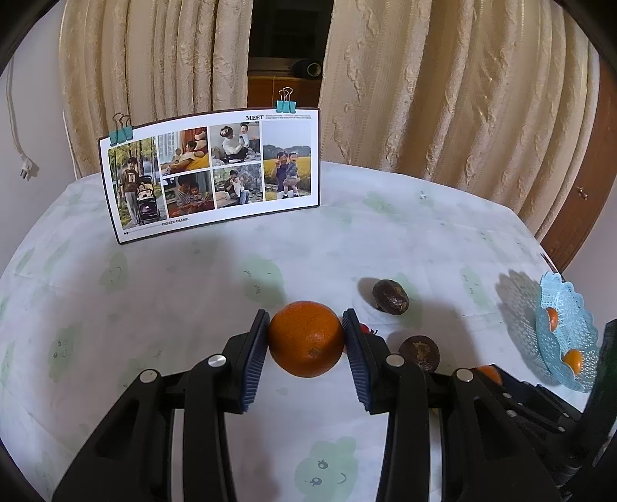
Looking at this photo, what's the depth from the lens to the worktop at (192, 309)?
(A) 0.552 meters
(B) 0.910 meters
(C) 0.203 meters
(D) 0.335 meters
(C) 0.203 meters

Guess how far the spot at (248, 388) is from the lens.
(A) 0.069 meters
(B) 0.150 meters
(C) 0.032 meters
(A) 0.069 meters

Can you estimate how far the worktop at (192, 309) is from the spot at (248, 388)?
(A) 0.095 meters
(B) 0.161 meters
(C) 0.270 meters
(B) 0.161 meters

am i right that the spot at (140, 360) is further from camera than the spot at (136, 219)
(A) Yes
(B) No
(B) No

